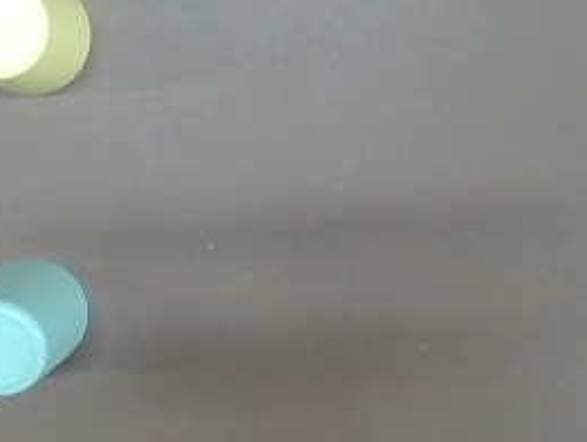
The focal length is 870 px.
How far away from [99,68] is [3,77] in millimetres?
90

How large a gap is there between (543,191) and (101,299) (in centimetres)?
29.5

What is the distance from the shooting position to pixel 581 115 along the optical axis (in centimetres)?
56.7

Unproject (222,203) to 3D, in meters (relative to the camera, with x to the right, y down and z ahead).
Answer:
(-0.046, -0.011, 0.560)

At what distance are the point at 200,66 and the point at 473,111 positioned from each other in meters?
0.17

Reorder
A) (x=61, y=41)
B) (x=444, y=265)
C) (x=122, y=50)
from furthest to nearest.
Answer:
(x=444, y=265) → (x=122, y=50) → (x=61, y=41)

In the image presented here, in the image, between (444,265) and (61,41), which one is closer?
(61,41)

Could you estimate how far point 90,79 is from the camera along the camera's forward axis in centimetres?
54.2

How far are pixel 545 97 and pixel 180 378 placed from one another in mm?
298

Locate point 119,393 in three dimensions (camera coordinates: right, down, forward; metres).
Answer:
(-0.117, 0.116, 0.575)

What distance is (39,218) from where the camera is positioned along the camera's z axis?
553 millimetres

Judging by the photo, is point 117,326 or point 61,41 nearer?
point 61,41

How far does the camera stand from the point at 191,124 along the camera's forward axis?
0.55m

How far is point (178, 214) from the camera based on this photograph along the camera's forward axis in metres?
0.56

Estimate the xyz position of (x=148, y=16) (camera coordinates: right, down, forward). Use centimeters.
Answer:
(-9.1, -12.7, 53.9)

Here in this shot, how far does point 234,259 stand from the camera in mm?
566

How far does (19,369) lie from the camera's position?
0.48 m

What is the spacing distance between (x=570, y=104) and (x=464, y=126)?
0.07 m

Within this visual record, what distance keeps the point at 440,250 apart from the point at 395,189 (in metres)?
0.05

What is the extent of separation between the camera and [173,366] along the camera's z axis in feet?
1.88

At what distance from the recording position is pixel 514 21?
55.5cm

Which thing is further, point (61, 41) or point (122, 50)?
point (122, 50)

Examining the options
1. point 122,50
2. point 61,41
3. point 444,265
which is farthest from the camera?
point 444,265
